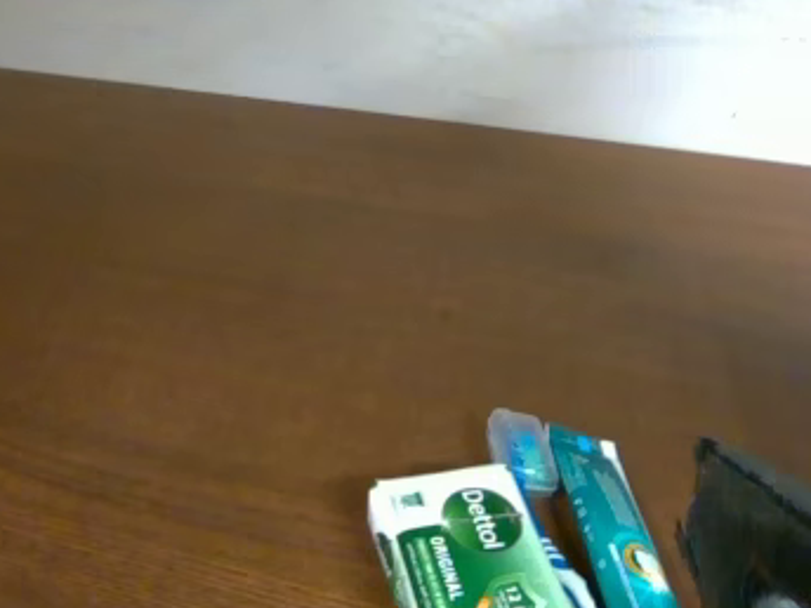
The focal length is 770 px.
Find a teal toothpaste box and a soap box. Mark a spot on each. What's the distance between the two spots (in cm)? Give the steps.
Teal toothpaste box: at (640, 599), depth: about 24.8 cm
Soap box: at (477, 592), depth: about 23.8 cm
Gap in the image plane: about 5.6 cm
Depth gap = 24.8 - 23.8 = 1.0 cm
Distance = sqrt(gap in the image plane^2 + depth gap^2) = sqrt(5.6^2 + 1.0^2) = 5.7 cm
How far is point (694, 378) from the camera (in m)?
0.37
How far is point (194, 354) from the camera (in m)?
0.38
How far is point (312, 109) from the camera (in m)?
0.66
